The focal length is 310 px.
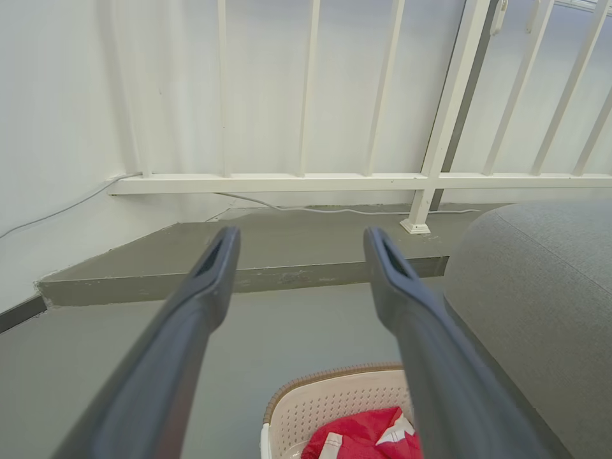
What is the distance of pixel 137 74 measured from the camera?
66.2 cm

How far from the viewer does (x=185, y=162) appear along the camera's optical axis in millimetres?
879

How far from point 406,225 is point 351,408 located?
655 millimetres

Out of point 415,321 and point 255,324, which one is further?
point 255,324

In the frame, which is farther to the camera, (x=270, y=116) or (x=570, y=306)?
(x=270, y=116)

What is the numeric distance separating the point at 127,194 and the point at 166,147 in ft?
0.543

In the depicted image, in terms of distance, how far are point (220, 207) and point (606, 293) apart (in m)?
0.937

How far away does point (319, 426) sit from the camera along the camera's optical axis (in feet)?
1.681

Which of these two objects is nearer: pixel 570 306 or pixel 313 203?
pixel 570 306

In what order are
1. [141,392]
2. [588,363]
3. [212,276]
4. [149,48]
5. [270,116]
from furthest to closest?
[270,116] → [149,48] → [588,363] → [212,276] → [141,392]

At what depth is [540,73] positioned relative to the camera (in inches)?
37.13

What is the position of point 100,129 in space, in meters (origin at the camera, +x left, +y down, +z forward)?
(0.456, -0.222, 0.656)

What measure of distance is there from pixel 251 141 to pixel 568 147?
3.540 feet

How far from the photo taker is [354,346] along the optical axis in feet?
2.287

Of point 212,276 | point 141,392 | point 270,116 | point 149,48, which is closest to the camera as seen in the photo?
point 141,392

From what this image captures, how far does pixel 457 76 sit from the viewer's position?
80.1 centimetres

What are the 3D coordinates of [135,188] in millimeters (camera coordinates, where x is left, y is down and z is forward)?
(418, -101, 738)

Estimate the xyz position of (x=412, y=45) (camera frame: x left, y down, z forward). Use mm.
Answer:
(-327, -568, 948)

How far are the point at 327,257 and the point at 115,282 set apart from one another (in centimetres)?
52.9

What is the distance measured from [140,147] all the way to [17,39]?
0.953 ft

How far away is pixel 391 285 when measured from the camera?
0.085 m

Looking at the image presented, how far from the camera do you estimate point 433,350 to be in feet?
0.228

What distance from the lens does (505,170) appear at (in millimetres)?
1081
